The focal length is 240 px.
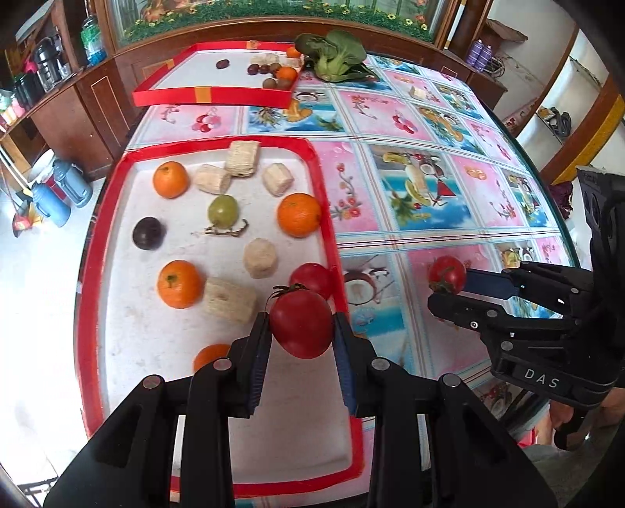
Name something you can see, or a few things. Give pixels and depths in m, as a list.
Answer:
- leafy green vegetable [336, 57]: 0.302 m
- green grape [223, 211]: 0.184 m
- red tomato [302, 326]: 0.104 m
- dark plum [147, 233]: 0.168 m

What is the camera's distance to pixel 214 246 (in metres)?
0.193

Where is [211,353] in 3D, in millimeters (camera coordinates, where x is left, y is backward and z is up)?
(56, -136, -62)

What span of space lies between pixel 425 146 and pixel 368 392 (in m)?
0.343

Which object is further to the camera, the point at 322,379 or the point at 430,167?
the point at 430,167

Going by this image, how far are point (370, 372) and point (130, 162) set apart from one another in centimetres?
27.9

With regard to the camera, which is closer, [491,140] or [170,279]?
[170,279]

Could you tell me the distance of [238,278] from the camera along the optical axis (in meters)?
0.186

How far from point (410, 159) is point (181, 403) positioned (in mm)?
331

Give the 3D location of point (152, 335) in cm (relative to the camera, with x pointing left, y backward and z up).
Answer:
(11.6, -15.6, -6.2)

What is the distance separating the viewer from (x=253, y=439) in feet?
0.446

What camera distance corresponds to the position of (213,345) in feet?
0.471

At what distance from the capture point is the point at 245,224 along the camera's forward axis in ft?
0.657

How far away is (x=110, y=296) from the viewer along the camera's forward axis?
161 mm

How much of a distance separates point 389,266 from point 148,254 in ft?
0.712

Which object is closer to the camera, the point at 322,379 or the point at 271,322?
the point at 271,322

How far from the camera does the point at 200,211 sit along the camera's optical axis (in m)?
0.205

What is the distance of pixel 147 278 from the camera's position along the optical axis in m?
0.174
